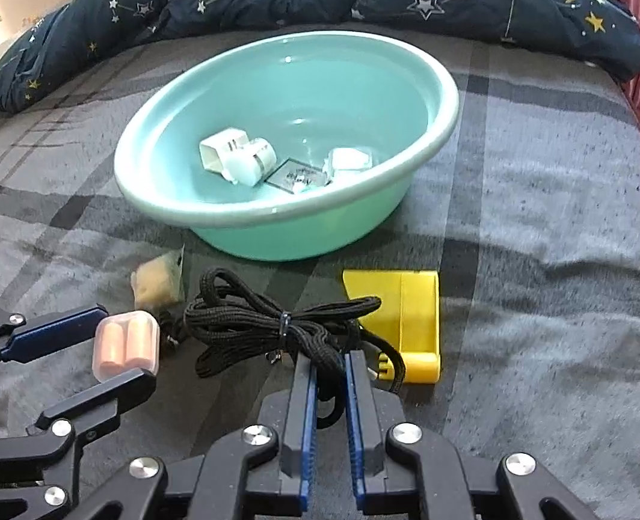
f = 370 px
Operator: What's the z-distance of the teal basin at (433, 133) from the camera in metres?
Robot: 0.200m
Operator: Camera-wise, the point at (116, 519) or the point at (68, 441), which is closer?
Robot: the point at (116, 519)
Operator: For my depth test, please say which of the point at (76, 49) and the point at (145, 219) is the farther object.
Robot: the point at (76, 49)
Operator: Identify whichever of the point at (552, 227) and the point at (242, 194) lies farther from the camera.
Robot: the point at (242, 194)
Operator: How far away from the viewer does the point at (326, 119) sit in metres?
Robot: 0.364m
